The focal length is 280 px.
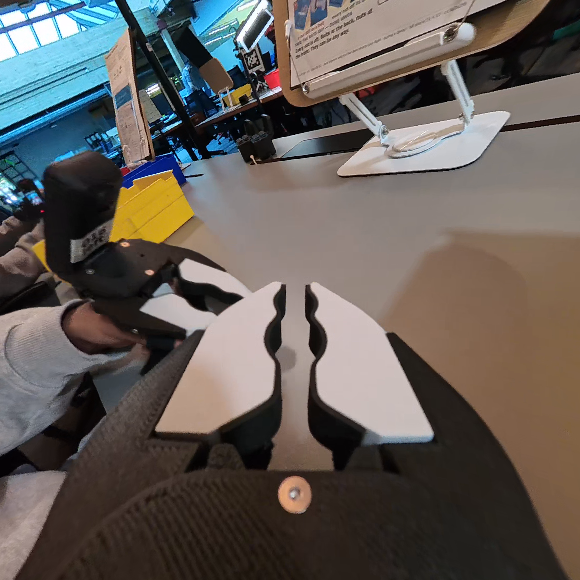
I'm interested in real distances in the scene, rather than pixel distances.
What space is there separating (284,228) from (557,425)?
376mm

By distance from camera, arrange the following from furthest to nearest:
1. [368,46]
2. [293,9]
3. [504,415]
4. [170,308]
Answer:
1. [293,9]
2. [368,46]
3. [170,308]
4. [504,415]

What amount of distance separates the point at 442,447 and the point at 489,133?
1.569 feet

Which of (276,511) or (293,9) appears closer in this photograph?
(276,511)

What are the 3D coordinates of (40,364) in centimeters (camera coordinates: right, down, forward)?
(-23.3, 7.1, 26.7)

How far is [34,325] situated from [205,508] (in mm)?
314

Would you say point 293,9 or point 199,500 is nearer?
point 199,500

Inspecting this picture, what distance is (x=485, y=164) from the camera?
34.9cm

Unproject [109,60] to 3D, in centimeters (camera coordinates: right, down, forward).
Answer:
(-78.0, -99.3, 128.9)

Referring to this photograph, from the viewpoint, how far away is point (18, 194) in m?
4.60

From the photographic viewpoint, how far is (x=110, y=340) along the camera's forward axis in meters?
0.27

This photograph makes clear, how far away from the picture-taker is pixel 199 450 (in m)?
0.06

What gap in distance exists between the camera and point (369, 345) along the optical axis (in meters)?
0.09

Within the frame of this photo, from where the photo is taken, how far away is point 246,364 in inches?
3.24

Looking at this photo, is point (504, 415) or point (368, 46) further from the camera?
point (368, 46)

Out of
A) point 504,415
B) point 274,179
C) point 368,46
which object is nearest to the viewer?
point 504,415

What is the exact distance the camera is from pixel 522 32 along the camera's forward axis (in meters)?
1.64

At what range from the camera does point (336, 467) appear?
0.17m

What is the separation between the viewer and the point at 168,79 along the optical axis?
4.946 ft

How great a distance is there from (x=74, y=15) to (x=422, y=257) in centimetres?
784.8

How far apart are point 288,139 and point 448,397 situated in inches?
36.90

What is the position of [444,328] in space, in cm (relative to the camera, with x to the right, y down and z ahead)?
(11.9, 3.0, 20.9)

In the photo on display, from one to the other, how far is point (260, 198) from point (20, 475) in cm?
52.4
